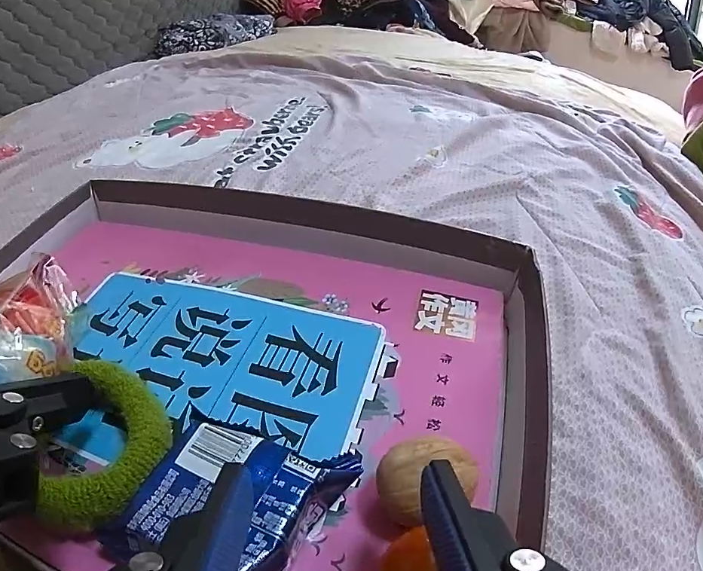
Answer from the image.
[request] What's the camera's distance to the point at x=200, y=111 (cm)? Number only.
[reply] 48.2
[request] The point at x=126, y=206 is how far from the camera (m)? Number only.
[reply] 0.290
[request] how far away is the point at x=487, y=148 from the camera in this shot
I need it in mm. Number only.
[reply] 425
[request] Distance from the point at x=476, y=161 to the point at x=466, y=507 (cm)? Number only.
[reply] 35.6
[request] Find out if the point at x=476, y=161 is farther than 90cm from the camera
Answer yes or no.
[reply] No.
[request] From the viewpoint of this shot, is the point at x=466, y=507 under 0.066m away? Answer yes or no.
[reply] No.
